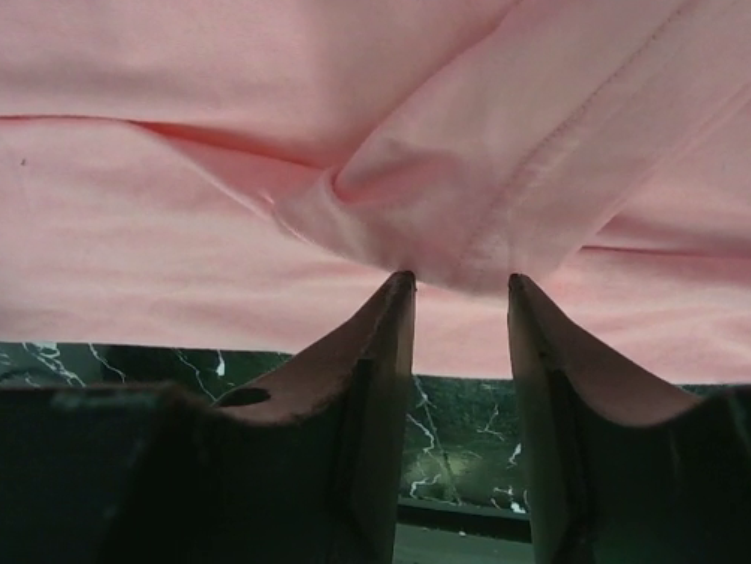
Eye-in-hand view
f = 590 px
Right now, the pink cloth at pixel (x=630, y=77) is 6.6 cm from the gripper tips.
